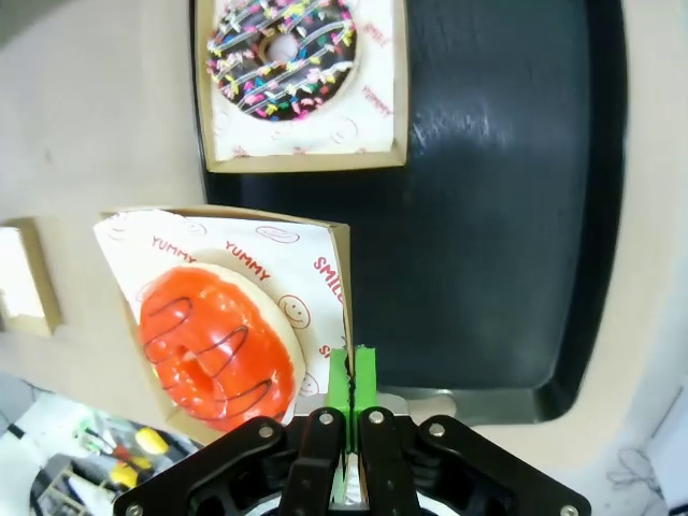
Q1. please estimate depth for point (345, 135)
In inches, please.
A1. 9.5 inches

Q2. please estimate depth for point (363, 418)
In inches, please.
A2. 4.0 inches

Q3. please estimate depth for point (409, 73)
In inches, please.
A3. 8.9 inches

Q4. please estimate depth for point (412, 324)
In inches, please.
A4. 11.6 inches

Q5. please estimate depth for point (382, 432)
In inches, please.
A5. 3.7 inches

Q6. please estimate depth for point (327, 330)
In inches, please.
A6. 6.1 inches

